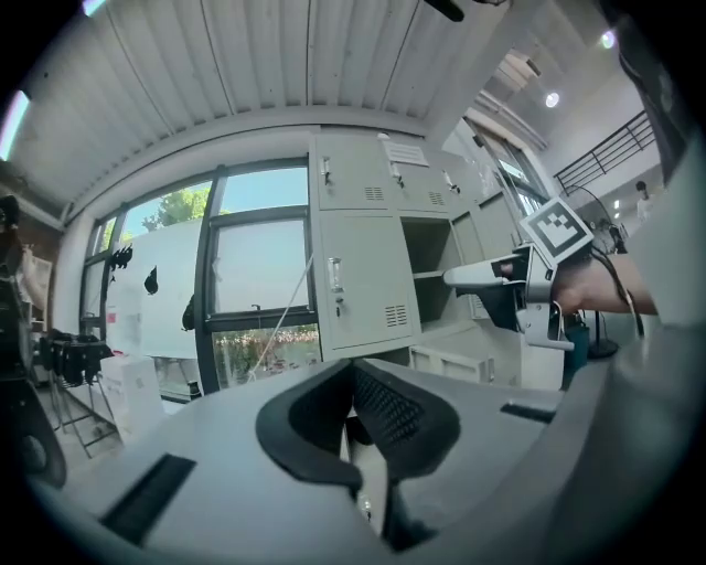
> Tell me how far into the scene pixel (396, 158) sits, measured from the camera. Use centimeters.
65.8 centimeters
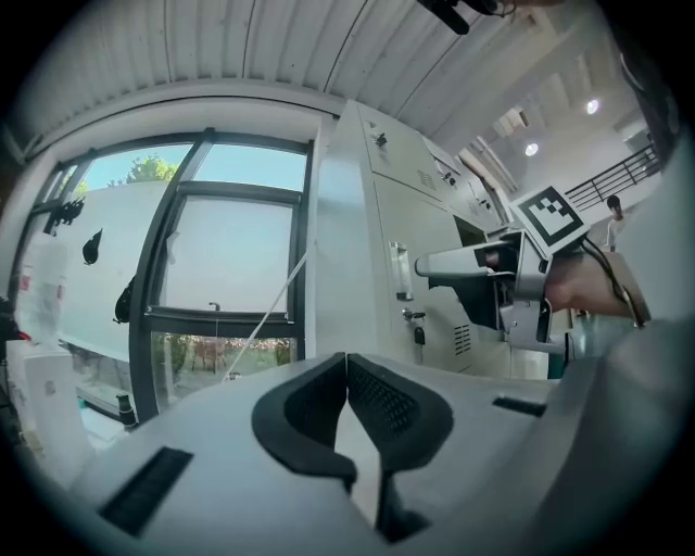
> Tell me how far into the scene pixel (494, 227) sits, measured from the camera. Use centimeters.
62.1 centimeters
